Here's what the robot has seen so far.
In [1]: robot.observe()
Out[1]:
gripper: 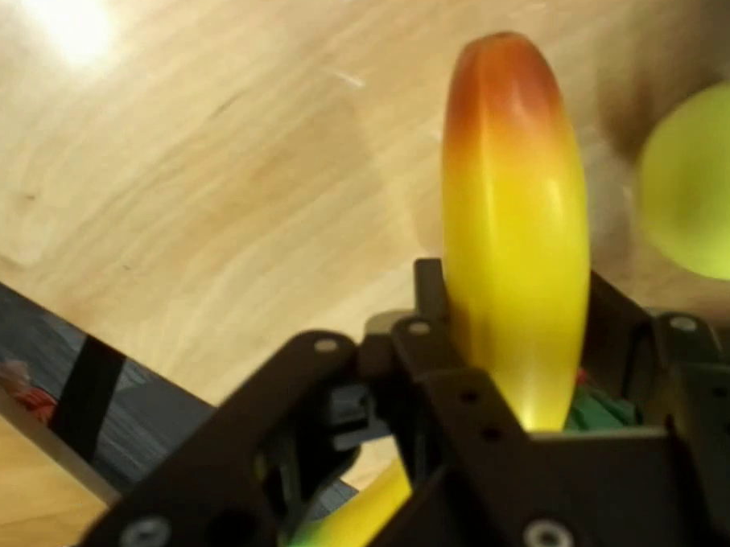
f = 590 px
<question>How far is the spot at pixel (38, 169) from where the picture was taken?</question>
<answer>About 7.7 inches.</answer>
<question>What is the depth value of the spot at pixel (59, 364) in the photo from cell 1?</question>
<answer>About 58.4 inches.</answer>
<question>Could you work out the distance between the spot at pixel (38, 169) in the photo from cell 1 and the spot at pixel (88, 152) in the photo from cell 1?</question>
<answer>About 0.7 inches.</answer>
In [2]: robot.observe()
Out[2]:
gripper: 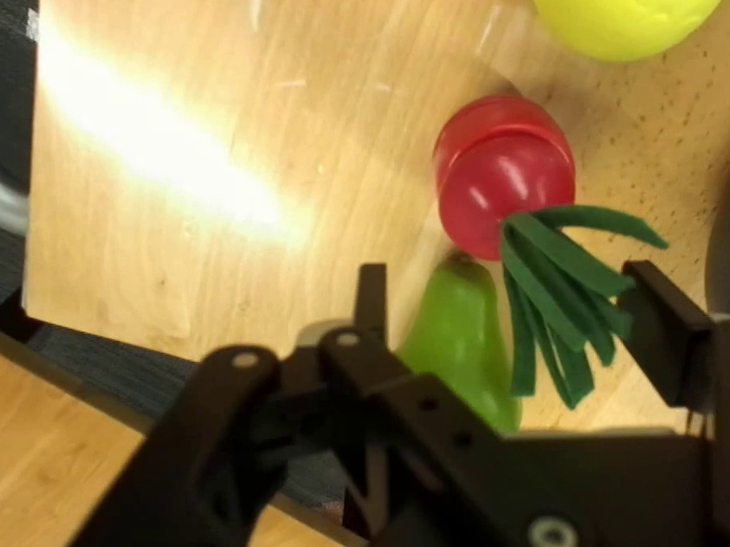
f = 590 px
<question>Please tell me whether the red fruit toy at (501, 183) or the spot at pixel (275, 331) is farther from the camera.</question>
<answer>The spot at pixel (275, 331).</answer>
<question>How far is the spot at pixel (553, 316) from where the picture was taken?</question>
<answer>About 5.8 inches.</answer>
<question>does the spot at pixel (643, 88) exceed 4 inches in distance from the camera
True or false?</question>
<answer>True.</answer>
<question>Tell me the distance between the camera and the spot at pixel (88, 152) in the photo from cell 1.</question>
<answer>About 7.5 inches.</answer>
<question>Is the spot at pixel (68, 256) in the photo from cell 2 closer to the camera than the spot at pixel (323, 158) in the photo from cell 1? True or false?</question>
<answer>False.</answer>
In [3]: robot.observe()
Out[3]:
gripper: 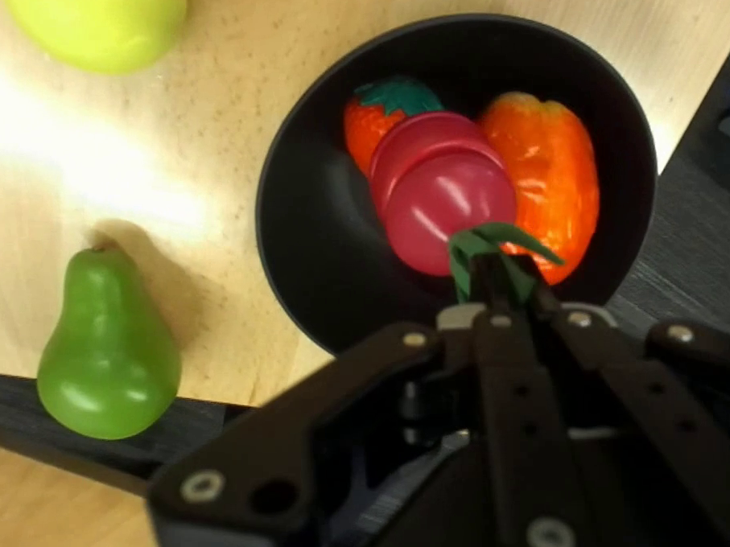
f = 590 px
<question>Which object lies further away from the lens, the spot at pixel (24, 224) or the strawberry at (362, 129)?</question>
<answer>The spot at pixel (24, 224).</answer>
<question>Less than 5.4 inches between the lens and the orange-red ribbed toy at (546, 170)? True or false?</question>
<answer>False.</answer>
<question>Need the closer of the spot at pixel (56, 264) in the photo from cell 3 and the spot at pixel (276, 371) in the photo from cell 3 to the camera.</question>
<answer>The spot at pixel (56, 264) in the photo from cell 3.</answer>
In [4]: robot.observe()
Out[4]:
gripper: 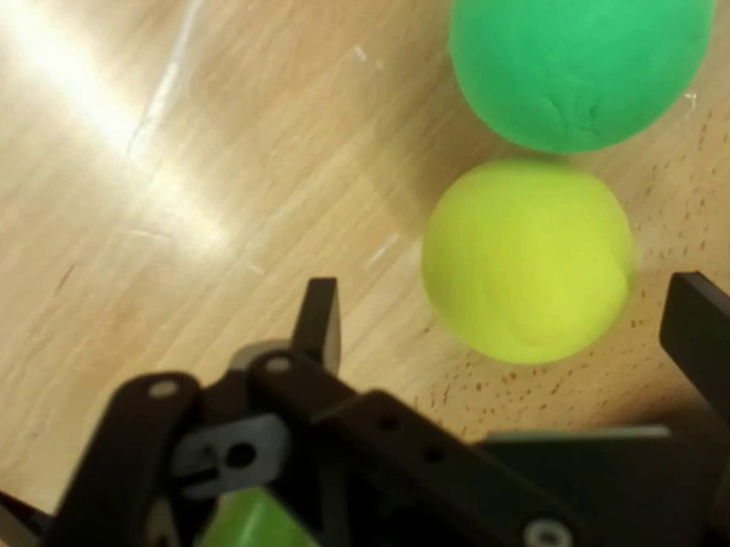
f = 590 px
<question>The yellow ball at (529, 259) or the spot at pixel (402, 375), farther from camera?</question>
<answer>The spot at pixel (402, 375).</answer>
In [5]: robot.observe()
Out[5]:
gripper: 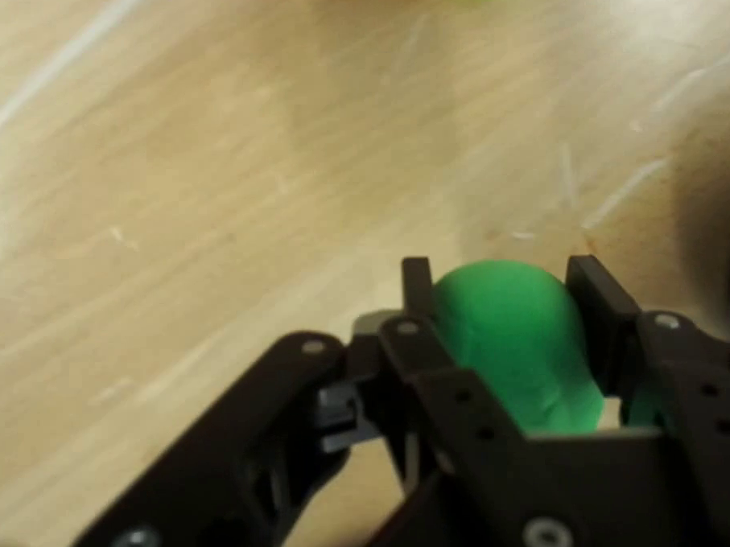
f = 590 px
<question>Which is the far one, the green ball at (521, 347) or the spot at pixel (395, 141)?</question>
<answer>The spot at pixel (395, 141).</answer>
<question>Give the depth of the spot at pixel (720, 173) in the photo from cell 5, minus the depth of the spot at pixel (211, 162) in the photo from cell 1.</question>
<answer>1.6 inches.</answer>
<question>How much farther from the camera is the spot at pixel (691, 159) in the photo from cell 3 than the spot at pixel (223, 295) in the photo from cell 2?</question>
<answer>38.7 inches.</answer>
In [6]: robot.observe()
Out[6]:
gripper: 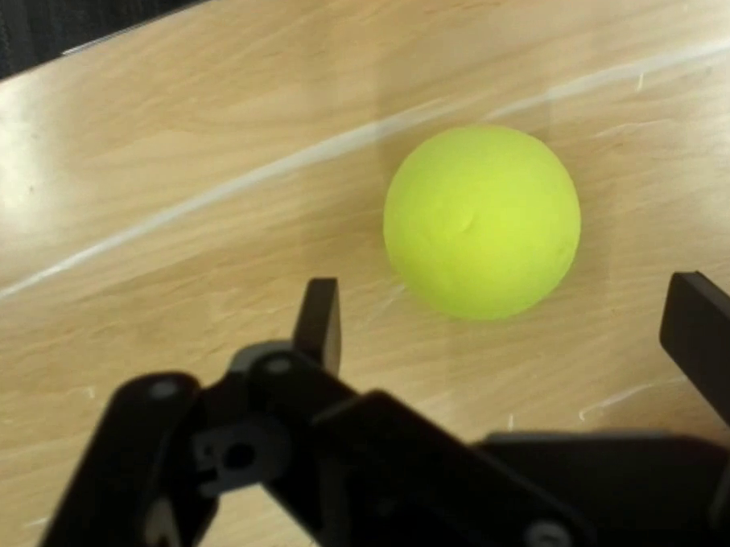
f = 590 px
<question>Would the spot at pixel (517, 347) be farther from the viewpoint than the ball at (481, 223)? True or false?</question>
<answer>True.</answer>
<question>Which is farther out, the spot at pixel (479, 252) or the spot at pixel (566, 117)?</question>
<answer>The spot at pixel (566, 117).</answer>
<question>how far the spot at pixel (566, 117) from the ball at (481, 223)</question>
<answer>About 2.7 inches.</answer>
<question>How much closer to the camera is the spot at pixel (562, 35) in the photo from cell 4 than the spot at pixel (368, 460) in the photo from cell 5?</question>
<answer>5.8 inches.</answer>
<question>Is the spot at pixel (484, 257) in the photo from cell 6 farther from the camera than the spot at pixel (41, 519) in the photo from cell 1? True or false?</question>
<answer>False.</answer>
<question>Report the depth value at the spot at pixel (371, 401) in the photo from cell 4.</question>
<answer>About 3.7 inches.</answer>
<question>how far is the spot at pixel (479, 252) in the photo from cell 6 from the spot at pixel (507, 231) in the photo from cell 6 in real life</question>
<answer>About 0.4 inches.</answer>
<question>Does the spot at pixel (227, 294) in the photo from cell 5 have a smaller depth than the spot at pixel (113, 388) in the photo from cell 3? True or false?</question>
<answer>True.</answer>
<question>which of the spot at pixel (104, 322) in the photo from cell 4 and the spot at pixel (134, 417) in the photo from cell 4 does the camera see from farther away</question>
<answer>The spot at pixel (104, 322) in the photo from cell 4.</answer>
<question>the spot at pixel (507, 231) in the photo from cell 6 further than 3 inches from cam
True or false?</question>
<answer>True.</answer>
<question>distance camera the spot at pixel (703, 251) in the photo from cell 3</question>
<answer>About 54.5 inches.</answer>
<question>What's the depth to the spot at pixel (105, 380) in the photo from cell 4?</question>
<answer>About 9.3 inches.</answer>
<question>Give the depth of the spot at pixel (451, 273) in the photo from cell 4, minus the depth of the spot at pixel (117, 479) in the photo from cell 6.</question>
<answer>2.5 inches.</answer>
